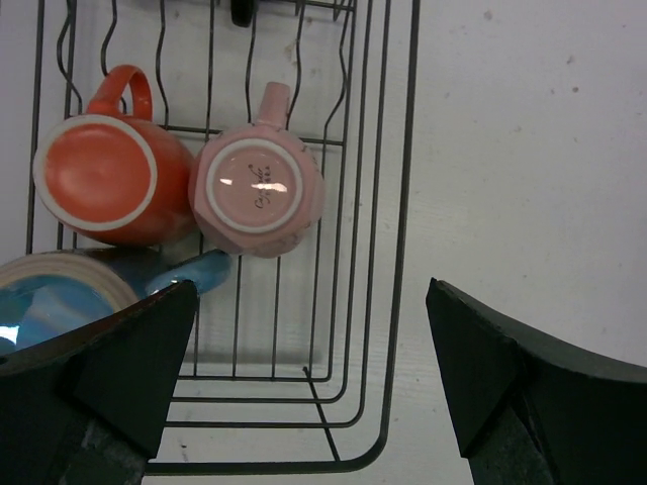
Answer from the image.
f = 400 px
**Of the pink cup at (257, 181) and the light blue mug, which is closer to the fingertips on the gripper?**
the pink cup

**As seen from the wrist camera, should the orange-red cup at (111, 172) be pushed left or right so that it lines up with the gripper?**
right

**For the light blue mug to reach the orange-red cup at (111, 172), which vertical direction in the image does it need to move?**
up

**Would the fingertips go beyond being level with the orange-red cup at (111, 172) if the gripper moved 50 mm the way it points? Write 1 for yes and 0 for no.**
0

